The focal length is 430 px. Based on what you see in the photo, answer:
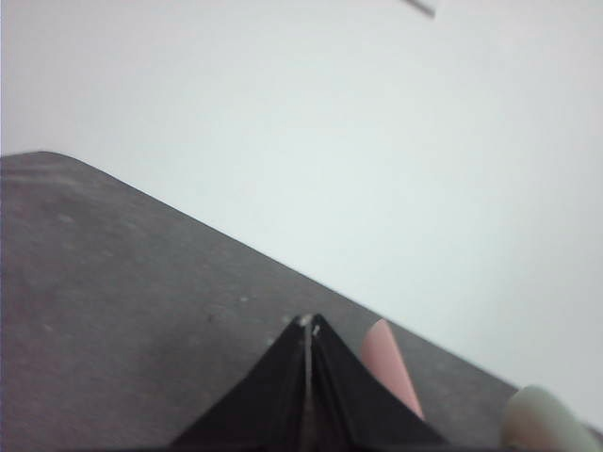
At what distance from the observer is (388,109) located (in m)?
0.679

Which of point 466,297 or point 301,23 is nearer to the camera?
point 301,23

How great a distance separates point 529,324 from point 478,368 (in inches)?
4.94

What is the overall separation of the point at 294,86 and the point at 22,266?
1.469 ft

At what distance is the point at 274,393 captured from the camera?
8.2cm

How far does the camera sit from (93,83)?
2.208 ft

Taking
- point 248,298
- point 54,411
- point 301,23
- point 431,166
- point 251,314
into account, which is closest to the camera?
point 54,411

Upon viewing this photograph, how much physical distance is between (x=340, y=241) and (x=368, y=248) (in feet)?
0.169

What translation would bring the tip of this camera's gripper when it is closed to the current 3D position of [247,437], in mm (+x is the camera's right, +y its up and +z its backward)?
(-11, -5, 54)

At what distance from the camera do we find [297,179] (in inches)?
28.19

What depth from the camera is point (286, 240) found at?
747 millimetres

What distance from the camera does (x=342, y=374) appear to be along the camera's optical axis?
88mm

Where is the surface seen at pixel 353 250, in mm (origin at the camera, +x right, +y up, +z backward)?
(80, -43, -754)

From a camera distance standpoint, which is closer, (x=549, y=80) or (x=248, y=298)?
(x=248, y=298)

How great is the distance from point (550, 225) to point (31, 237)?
75.3cm

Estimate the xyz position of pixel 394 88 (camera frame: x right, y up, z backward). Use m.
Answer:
(0.133, 0.216, -0.668)

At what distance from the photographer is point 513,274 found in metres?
0.754

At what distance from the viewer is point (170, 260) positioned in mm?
563

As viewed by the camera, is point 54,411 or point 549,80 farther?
point 549,80

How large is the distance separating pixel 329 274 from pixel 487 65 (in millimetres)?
422

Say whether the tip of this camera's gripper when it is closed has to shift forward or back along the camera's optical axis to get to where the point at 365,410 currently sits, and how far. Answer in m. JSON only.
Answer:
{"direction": "back", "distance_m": 0.048}

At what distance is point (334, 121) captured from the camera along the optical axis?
2.253 ft

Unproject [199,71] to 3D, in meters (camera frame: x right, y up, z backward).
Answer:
(-0.170, 0.242, -0.667)

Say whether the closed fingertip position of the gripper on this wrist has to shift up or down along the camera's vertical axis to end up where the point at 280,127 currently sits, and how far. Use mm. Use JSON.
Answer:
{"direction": "up", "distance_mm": 190}

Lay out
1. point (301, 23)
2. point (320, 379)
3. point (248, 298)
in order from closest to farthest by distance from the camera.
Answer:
1. point (320, 379)
2. point (248, 298)
3. point (301, 23)

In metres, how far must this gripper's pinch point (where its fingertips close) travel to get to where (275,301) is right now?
0.504

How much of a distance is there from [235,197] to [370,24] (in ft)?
1.128
